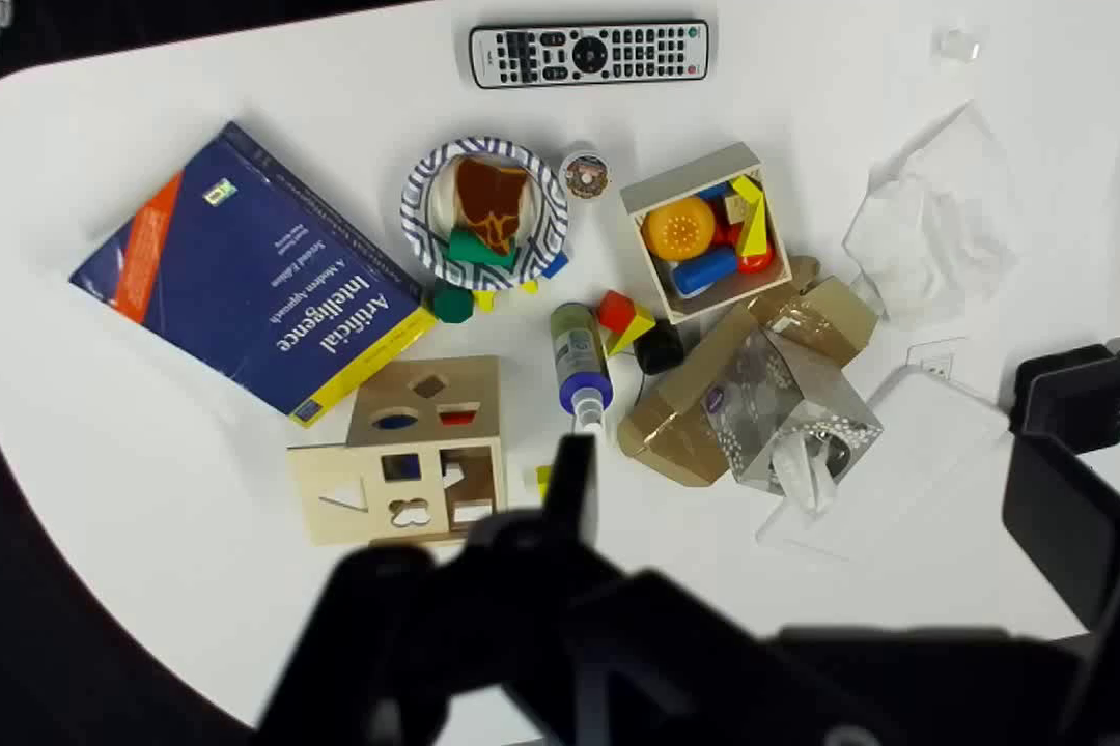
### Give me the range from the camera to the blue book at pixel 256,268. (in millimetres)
654 mm

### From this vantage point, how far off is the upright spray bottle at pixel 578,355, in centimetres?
71.0 cm

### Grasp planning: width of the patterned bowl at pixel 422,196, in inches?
5.7 in

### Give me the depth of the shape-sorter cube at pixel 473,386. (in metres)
0.755 m

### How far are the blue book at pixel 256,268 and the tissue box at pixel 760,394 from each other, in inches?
19.1 in

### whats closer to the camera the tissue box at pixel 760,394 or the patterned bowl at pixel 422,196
the patterned bowl

